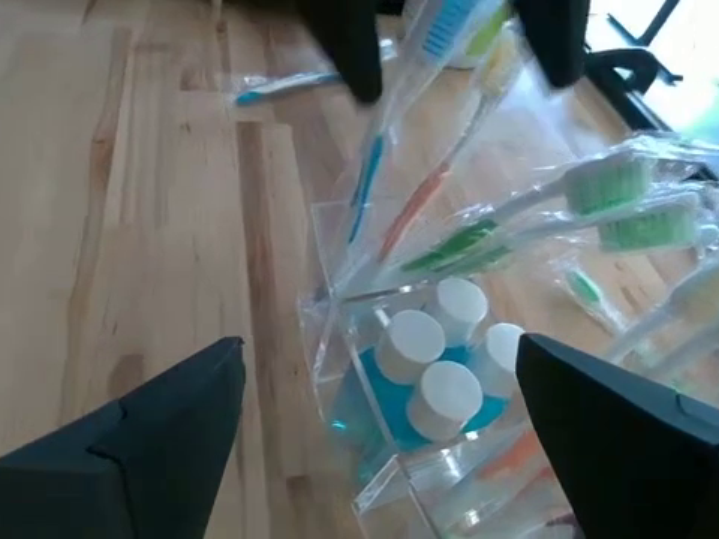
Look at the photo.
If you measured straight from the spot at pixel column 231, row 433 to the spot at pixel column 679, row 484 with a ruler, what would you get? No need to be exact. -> 74 millimetres
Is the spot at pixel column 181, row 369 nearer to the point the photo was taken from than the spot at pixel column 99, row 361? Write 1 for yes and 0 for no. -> 1
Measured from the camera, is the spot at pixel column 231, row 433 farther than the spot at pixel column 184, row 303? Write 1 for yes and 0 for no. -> 0
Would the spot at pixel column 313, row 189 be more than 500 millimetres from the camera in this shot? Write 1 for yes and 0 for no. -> 0
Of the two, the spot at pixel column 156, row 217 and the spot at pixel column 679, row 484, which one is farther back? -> The spot at pixel column 156, row 217
